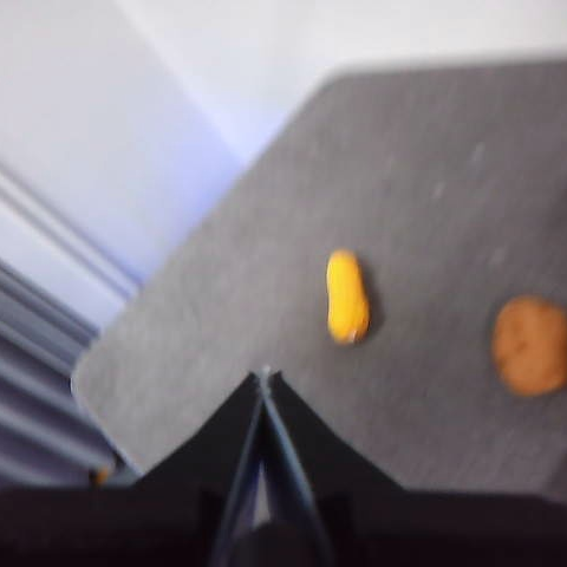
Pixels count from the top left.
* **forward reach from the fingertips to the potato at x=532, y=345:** 284 millimeters
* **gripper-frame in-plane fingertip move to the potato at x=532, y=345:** right by 215 millimeters / down by 135 millimeters
